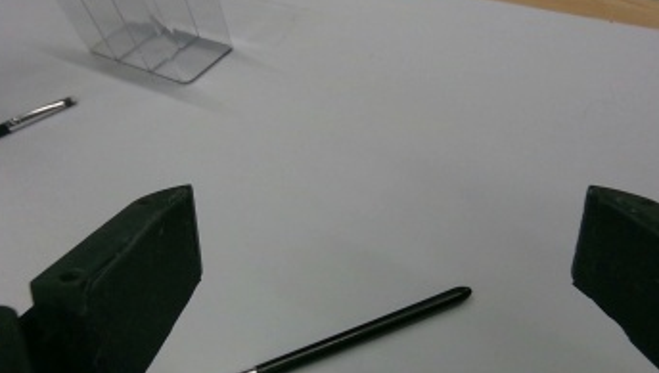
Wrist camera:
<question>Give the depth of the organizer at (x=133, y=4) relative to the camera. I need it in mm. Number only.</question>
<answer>283</answer>
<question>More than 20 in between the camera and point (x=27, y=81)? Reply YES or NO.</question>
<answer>NO</answer>
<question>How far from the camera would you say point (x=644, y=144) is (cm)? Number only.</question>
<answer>23.9</answer>
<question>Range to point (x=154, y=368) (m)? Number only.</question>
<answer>0.191</answer>
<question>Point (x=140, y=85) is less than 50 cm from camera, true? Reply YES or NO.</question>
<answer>YES</answer>
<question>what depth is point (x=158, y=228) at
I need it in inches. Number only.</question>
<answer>2.9</answer>
